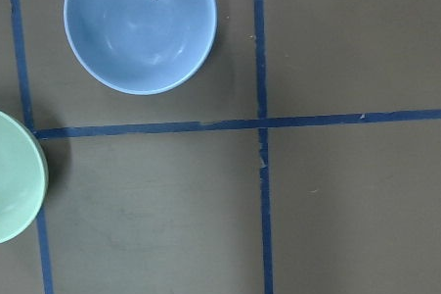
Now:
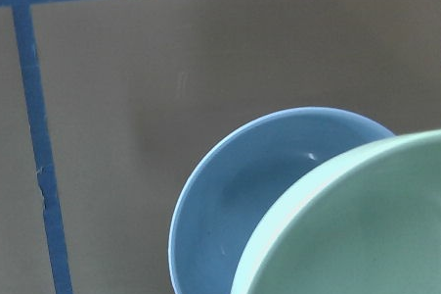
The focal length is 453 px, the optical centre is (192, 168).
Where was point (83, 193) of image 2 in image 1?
[34, 4]
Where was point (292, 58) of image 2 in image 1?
out of view
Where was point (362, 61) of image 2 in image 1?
out of view
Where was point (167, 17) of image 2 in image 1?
out of view
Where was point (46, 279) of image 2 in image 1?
[11, 56]
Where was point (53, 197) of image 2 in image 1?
[17, 5]
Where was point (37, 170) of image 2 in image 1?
out of view
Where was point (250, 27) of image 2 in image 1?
out of view
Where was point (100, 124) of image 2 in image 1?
out of view
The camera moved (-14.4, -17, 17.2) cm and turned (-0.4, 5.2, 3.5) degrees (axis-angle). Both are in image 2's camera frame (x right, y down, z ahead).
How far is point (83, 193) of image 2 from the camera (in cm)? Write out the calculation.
Match in image 1: (34, 4)
Lens distortion: small
Without the rotation = (34, 4) rotated by (0.4, -5.2, -3.5) degrees = (-25, 6)
Disparity in y = 6 − 193 = -187 px
Pixels from centre = 6 − 168 = -162 px
Depth = (focal length × move down − pixels from centre × move ahead) / disparity = (453 × (-17) − (-162) × 17.2) / (-187) = (-7701 − (-2786.4)) / (-187) = -4914.6 / (-187) = 26.3 cm
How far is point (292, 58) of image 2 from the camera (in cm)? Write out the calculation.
Match in image 1: out of view, so can't triangulate
Depth by eye ≈ 25.8 cm
